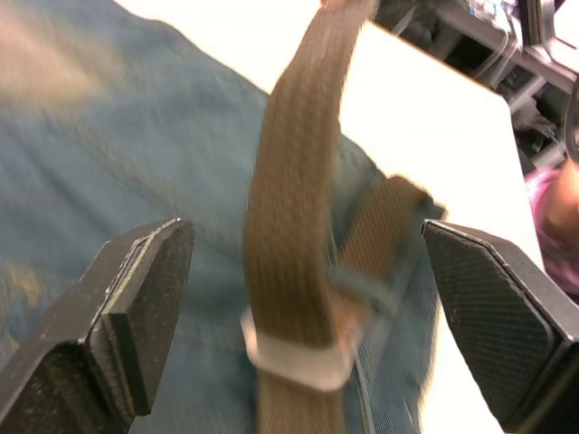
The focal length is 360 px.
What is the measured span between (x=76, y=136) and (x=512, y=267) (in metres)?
0.26

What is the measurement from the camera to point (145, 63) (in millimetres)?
315

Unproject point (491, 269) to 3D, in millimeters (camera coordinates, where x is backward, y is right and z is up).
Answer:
(-71, 41, -11)

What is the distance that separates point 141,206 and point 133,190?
1.4cm

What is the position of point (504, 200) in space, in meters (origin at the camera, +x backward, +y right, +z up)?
(-0.366, 0.223, 0.017)

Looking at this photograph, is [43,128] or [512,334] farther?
[43,128]

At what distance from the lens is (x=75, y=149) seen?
0.23 metres

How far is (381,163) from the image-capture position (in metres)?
0.32

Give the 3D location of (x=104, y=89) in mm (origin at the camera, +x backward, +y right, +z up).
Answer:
(-282, -148, 102)

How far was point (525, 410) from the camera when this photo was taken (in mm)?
63

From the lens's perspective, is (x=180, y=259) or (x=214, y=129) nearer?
(x=180, y=259)

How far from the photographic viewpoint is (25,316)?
6.42 inches

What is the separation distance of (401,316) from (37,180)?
22.4cm

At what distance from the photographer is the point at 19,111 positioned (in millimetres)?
243

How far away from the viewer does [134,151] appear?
0.24 m

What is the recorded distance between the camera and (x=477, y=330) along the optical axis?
76mm

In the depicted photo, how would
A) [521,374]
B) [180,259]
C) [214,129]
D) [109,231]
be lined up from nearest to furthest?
[521,374] → [180,259] → [109,231] → [214,129]

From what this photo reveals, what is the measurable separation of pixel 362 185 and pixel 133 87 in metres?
0.20

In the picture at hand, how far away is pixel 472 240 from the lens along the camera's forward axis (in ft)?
0.26

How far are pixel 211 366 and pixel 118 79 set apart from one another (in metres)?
0.25

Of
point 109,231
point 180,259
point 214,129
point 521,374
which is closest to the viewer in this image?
point 521,374

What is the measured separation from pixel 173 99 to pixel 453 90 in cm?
37.7

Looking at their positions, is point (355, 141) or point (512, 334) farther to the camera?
point (355, 141)
